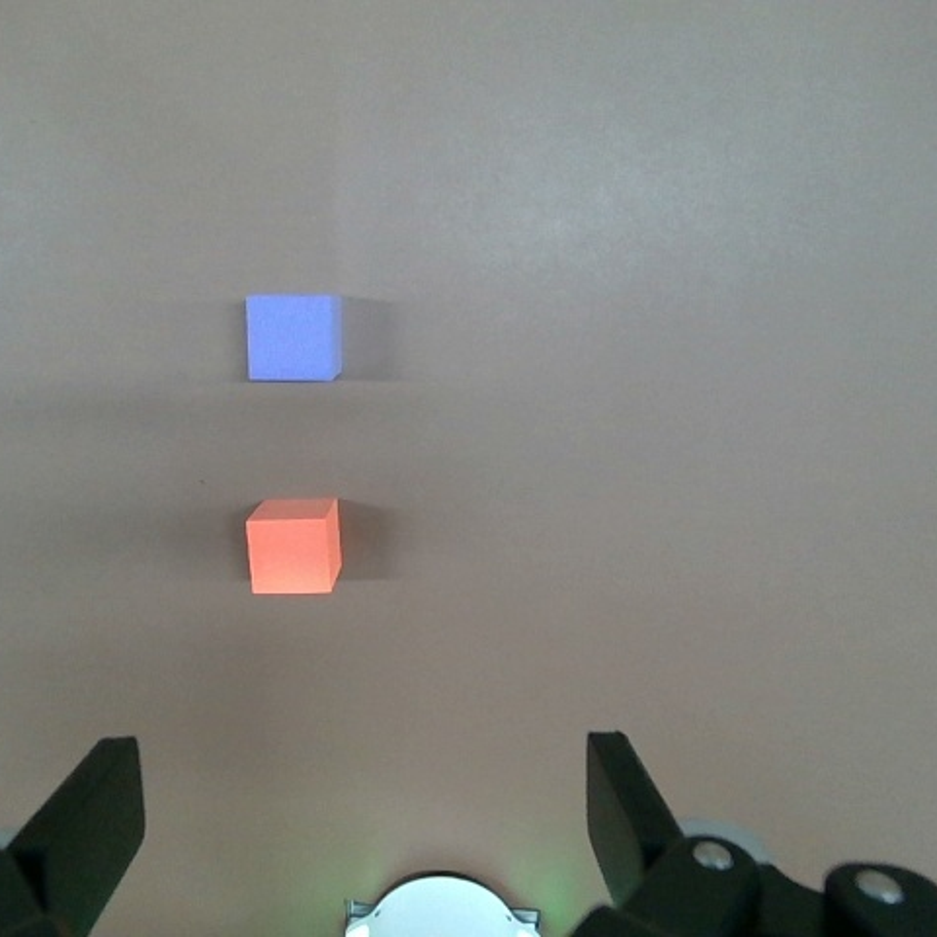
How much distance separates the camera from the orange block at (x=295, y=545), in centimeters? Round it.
58 cm

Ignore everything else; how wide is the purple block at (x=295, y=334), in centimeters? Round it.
7 cm

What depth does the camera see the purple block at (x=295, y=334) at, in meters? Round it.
0.53 m

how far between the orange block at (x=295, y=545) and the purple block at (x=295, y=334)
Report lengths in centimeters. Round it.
16 cm

